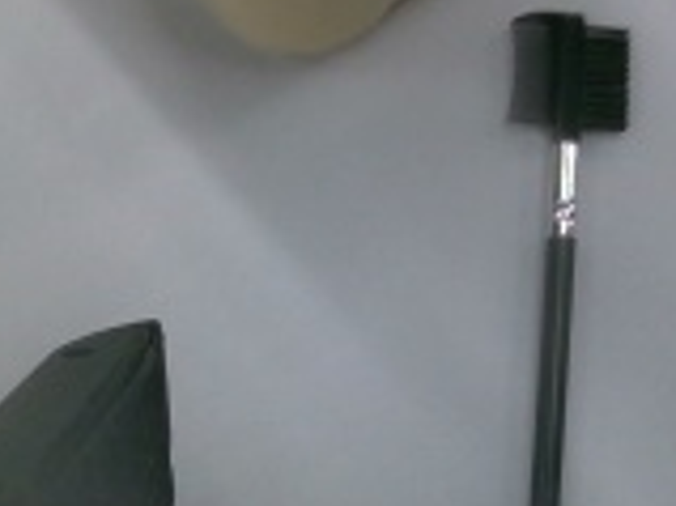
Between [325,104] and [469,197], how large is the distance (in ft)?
0.12

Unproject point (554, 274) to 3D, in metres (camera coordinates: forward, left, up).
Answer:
(0.188, -0.045, -0.005)

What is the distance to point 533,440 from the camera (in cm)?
18.3

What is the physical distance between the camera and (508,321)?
189 millimetres

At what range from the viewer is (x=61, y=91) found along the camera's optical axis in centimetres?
20.8

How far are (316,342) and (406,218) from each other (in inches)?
1.26

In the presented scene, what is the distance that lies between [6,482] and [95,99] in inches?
5.85

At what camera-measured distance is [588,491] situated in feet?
0.59

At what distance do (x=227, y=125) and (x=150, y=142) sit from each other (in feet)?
0.06

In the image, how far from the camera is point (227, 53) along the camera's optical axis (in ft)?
0.68

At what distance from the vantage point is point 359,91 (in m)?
0.20

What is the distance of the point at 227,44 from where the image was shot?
8.17 inches

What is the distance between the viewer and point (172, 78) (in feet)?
0.68

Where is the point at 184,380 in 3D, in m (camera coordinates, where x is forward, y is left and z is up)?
(0.192, 0.031, -0.027)

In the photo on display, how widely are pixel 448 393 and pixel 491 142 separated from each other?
5.4 centimetres

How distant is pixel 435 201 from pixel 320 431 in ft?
0.18

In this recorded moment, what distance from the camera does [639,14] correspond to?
201mm

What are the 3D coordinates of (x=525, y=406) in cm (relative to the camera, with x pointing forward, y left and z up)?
(18.5, -3.9, -3.1)
